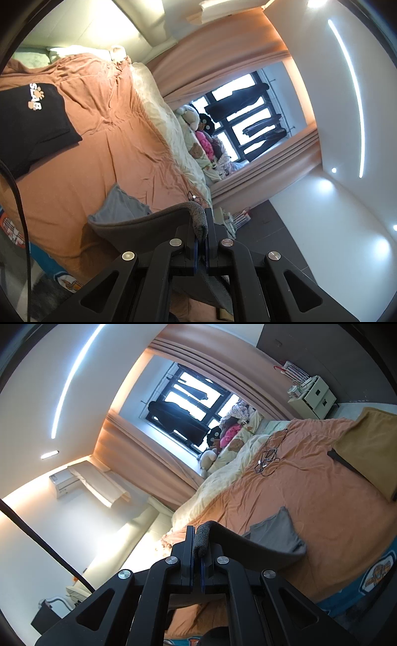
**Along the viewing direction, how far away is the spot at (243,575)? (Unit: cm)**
7 cm or so.

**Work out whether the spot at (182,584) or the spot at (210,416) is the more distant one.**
The spot at (210,416) is farther.

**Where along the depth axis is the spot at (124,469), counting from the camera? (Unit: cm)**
Roughly 217 cm.

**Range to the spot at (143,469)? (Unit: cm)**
It's 213 cm away.

